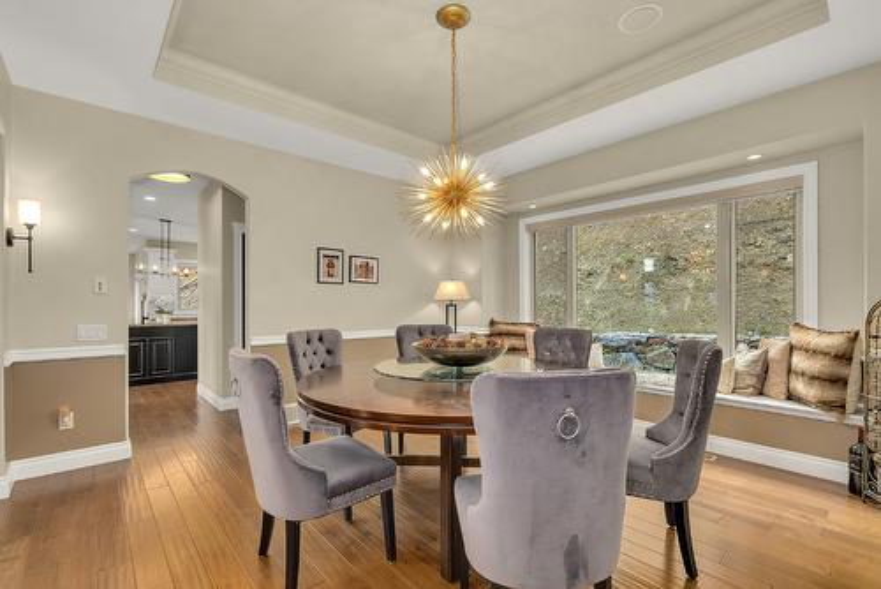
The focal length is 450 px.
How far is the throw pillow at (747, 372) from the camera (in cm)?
346.3
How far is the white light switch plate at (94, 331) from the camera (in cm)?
331.4
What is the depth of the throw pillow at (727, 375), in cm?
353.9
